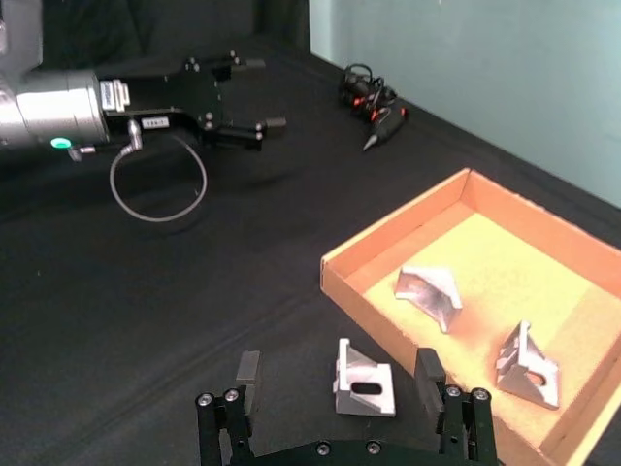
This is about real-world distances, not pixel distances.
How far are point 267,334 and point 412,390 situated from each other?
11.4cm

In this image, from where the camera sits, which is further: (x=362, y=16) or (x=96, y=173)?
(x=362, y=16)

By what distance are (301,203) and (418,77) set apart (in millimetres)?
640

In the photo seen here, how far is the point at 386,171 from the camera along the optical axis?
456 millimetres

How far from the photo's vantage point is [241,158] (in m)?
0.46

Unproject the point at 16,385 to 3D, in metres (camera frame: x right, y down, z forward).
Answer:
(-0.203, 0.105, 0.262)

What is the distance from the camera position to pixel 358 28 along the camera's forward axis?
977mm

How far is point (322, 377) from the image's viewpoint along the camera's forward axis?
0.27 meters

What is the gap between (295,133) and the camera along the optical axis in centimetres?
51.2

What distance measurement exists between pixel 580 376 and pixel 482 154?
29.2 centimetres

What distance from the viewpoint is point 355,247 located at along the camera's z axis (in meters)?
0.32

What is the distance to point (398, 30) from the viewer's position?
87.9cm

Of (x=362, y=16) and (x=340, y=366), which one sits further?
(x=362, y=16)

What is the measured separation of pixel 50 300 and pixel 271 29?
81.7cm

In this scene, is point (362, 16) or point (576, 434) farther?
point (362, 16)

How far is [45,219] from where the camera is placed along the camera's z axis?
377 millimetres

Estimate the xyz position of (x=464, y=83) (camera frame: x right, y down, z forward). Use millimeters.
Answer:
(325, -318, 799)
